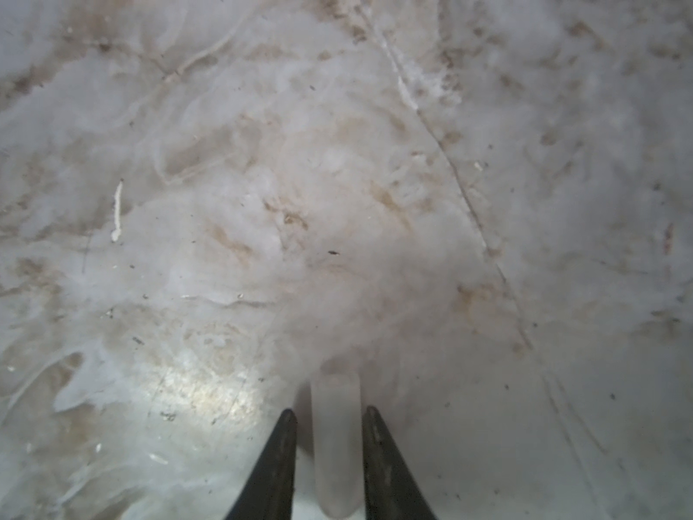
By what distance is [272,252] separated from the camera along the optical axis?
9.5 cm

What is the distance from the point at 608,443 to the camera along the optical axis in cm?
10.0

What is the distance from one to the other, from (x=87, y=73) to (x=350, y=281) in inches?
4.30

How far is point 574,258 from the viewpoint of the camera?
97mm

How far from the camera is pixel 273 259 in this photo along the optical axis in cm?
9.6

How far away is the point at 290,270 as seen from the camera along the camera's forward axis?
96 mm

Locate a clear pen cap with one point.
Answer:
(335,441)

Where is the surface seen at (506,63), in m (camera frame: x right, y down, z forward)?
(0.049, -0.058, 0.094)

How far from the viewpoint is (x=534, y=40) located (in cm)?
9.4

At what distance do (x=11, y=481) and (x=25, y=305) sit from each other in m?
0.060

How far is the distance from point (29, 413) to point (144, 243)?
0.071 metres

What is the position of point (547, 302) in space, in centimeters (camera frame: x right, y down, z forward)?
(6.4, 1.3, 9.7)

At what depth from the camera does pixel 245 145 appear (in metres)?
0.094

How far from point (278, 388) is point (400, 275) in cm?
5.4

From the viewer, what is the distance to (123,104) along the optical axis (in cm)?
9.2
